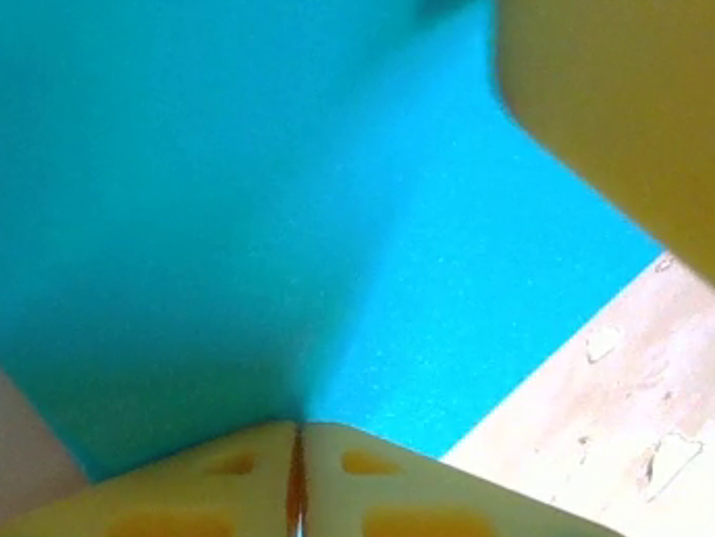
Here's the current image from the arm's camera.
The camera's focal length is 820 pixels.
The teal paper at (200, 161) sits 4.0 cm from the gripper's fingertips.
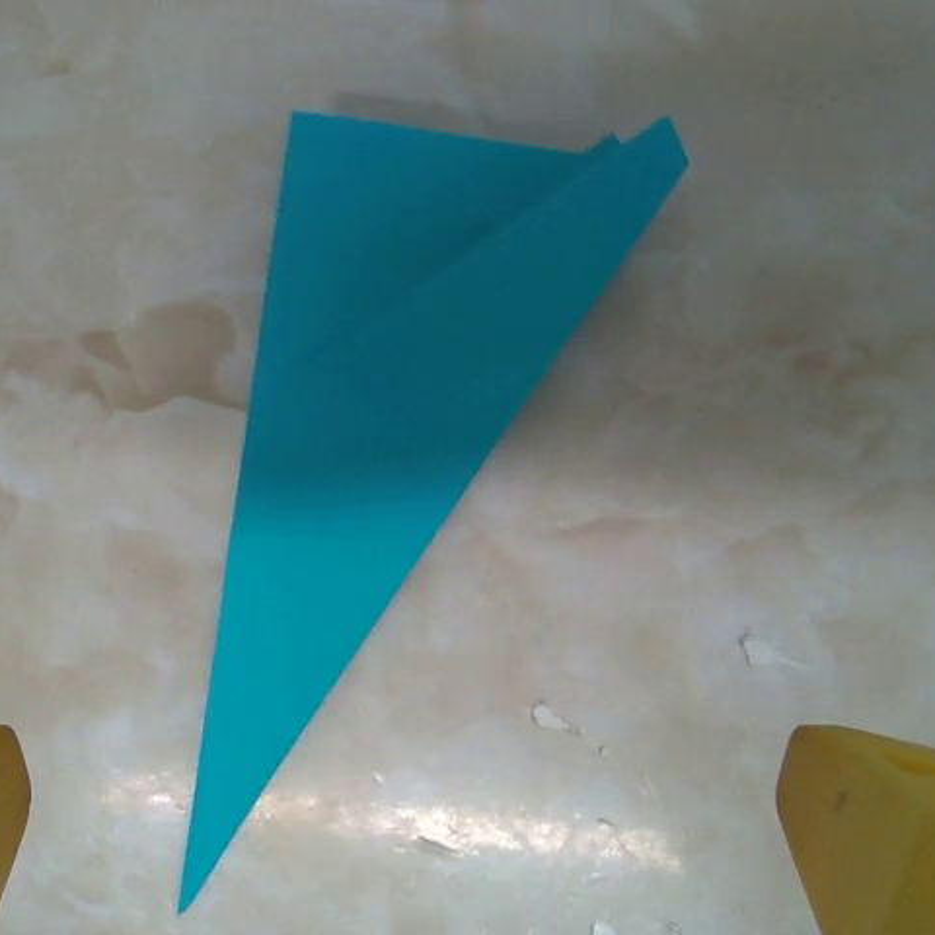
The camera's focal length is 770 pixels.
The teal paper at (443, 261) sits 11.9 cm from the gripper's fingertips.
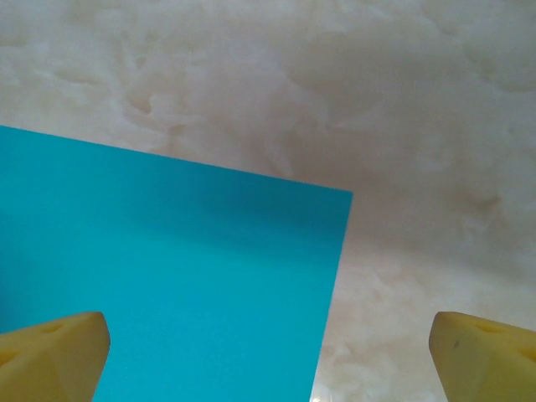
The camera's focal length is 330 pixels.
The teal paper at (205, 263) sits 6.2 cm from the gripper's fingertips.
